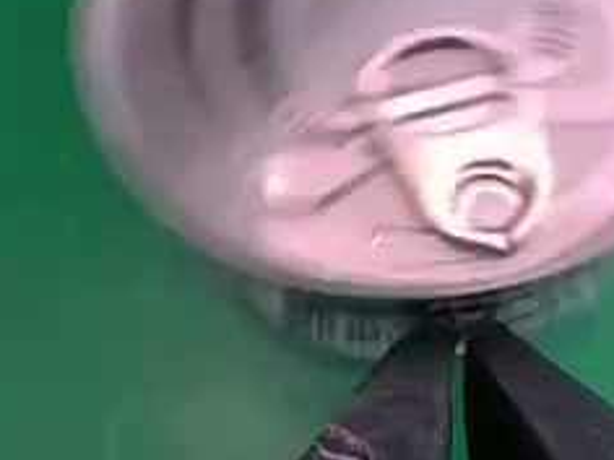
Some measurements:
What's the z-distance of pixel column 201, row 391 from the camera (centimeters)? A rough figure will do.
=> 12 centimeters from the camera.
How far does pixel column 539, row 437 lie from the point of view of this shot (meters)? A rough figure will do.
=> Its depth is about 0.07 meters.
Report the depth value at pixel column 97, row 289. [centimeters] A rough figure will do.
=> It's roughly 13 centimeters from the lens.
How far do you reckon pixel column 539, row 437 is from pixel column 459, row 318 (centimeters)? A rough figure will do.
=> Best guess: 4 centimeters.
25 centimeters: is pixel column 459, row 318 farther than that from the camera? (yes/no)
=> No.
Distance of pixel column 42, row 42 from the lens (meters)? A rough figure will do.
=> It's 0.15 meters away.
